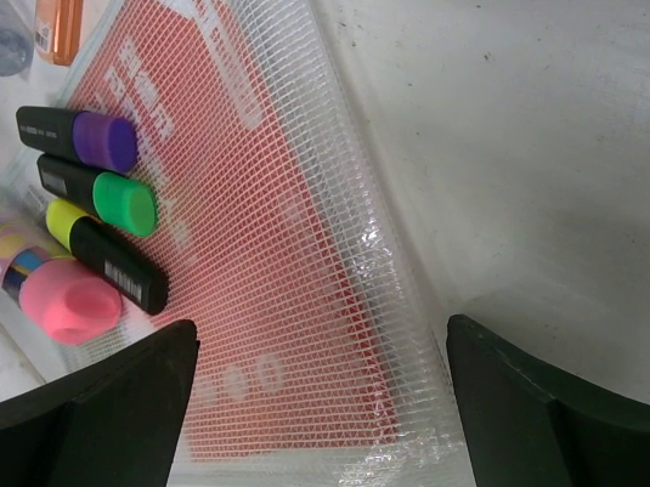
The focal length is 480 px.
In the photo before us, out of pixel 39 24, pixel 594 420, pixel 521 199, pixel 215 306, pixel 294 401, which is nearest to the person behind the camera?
pixel 594 420

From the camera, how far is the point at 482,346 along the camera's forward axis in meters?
0.112

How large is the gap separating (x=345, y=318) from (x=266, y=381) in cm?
5.9

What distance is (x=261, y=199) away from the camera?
189mm

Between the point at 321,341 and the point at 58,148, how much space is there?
18.0cm

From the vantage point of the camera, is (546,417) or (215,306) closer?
(546,417)

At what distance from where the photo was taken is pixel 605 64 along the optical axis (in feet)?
0.368

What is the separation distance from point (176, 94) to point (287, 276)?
94mm

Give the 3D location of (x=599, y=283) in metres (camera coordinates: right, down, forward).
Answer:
(0.071, 0.010, 0.121)

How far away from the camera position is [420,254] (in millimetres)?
152

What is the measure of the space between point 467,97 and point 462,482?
125 mm

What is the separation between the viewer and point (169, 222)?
0.232m

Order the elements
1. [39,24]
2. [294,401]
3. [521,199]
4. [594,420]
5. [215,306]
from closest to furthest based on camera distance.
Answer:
[594,420], [521,199], [294,401], [215,306], [39,24]

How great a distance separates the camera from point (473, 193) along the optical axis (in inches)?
5.42

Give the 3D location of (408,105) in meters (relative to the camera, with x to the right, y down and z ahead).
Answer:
(0.025, -0.041, 0.145)

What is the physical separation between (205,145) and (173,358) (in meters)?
0.105

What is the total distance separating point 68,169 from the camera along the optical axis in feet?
0.857

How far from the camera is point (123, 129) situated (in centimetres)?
23.0

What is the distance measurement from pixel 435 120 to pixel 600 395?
88 millimetres

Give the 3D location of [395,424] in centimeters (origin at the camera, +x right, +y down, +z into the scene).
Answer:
(2.5, 6.5, 17.0)

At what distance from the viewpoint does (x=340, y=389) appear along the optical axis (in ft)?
0.597

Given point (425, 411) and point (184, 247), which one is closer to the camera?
point (425, 411)
